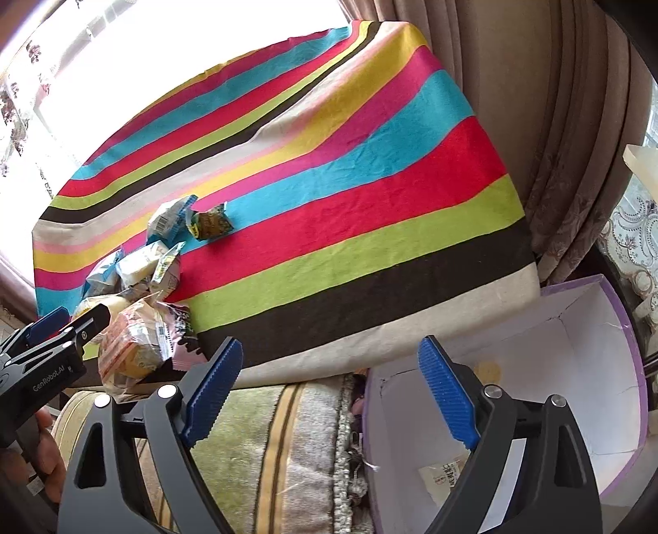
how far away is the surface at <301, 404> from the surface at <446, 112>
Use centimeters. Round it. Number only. 30
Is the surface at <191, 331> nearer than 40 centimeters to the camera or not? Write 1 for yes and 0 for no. 1
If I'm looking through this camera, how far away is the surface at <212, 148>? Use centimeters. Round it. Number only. 42
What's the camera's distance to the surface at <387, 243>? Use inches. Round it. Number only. 9
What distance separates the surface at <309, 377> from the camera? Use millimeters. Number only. 177
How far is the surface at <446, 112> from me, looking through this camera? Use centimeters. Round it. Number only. 20
